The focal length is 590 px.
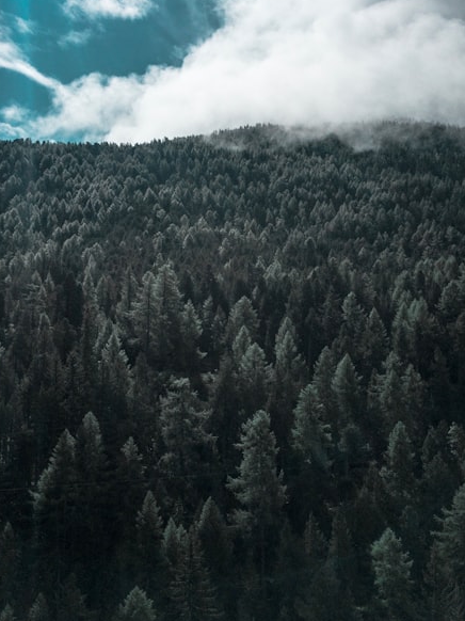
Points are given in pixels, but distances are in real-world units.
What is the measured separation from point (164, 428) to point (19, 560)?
1798cm

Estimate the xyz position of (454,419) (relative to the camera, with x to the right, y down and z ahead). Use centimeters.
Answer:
(2822, 1393, 7357)

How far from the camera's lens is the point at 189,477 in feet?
202

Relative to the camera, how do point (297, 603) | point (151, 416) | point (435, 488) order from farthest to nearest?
point (151, 416), point (435, 488), point (297, 603)

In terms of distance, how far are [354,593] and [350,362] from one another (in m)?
30.8

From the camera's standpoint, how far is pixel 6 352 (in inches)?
3060

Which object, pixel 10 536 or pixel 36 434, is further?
pixel 36 434

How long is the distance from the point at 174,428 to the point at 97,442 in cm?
821

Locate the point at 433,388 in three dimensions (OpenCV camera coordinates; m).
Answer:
(26.01, 10.20, 75.07)

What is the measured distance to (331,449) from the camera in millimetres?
65418

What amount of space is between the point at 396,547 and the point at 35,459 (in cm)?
3722

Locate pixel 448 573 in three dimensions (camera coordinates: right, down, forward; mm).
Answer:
(16467, 20073, 44251)

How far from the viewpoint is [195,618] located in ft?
150

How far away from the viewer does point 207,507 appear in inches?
2057

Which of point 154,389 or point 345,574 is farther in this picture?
point 154,389

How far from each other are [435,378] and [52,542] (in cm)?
4935

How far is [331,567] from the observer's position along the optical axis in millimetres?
46148

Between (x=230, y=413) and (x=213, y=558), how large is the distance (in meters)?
20.1

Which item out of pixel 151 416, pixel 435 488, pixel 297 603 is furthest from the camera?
pixel 151 416

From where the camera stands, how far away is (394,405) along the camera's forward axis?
68.3m

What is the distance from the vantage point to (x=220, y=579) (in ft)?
166

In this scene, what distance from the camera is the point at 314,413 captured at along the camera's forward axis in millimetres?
64033
